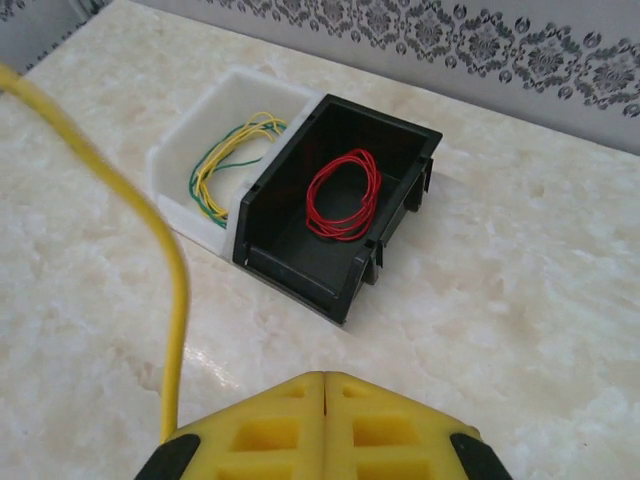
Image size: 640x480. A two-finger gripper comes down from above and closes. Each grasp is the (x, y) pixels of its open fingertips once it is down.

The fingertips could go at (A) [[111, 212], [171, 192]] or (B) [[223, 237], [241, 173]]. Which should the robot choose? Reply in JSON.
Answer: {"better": "A", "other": "misses"}

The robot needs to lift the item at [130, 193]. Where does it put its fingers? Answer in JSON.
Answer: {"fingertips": [[126, 226], [174, 200]]}

